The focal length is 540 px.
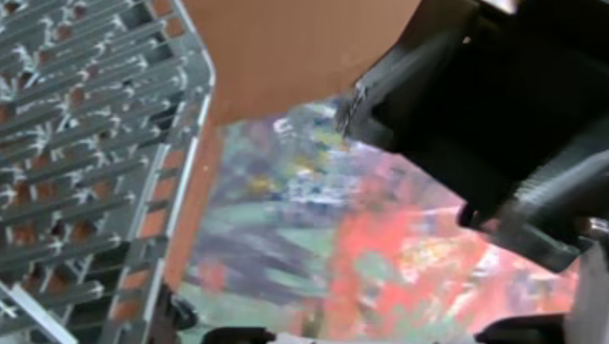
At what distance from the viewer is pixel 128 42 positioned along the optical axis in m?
0.620

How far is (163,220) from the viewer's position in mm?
529

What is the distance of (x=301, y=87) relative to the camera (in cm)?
92.0

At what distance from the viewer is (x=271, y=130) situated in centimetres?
98.6

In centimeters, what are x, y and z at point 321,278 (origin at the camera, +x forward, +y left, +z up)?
(117.0, -3.4, -23.0)

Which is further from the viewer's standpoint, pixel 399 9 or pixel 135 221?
pixel 399 9

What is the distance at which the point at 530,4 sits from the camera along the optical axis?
211 mm

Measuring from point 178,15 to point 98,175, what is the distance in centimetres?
27.7

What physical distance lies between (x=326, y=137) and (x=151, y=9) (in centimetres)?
41.4

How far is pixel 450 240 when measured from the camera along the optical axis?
3.635 ft

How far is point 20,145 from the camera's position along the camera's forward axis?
384 mm

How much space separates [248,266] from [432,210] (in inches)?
15.82

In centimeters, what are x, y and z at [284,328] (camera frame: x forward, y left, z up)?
(124.8, 4.8, -36.4)

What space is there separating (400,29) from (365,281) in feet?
1.821

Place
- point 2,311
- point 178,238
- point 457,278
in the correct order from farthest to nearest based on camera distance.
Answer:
point 457,278
point 178,238
point 2,311

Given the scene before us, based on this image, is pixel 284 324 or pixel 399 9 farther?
pixel 284 324

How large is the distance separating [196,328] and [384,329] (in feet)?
2.204

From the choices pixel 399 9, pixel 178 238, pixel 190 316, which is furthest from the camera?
pixel 399 9

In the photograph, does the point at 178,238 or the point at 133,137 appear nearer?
the point at 133,137

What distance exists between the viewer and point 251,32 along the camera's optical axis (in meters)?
0.870

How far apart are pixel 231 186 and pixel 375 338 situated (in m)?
0.502

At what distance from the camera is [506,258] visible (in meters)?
1.122

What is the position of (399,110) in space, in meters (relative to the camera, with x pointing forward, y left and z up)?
(0.206, -0.035, 0.023)
